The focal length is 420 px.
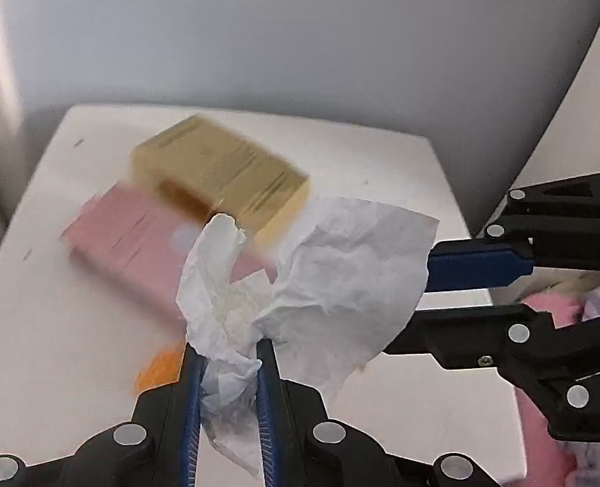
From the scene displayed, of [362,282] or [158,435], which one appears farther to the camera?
[362,282]

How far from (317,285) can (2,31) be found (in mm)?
357

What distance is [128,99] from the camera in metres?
0.354

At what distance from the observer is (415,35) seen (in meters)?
0.332

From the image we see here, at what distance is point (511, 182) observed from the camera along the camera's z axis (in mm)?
475

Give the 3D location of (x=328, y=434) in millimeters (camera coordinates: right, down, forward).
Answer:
(7, 37, 77)

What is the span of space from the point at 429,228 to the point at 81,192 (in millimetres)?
257

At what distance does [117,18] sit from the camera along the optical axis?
0.291m

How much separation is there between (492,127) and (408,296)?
1.208 feet

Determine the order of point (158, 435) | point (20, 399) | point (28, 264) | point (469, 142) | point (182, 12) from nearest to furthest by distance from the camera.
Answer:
point (158, 435) < point (20, 399) < point (28, 264) < point (182, 12) < point (469, 142)

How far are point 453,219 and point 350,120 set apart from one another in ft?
0.461

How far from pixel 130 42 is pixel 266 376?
1.070ft

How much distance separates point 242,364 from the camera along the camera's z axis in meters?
0.102

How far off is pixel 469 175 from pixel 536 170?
0.288 ft

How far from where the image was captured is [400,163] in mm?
379

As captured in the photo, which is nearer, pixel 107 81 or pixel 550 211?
pixel 550 211

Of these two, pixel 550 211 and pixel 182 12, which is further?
pixel 182 12

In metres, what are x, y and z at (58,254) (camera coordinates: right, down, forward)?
(-0.158, 0.007, 0.243)

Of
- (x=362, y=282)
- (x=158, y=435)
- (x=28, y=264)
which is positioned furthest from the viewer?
(x=28, y=264)

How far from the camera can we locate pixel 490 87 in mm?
374

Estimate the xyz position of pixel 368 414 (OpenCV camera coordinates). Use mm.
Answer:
(42, 97, 223)

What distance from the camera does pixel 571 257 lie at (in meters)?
0.115

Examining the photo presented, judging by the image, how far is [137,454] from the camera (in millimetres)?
66
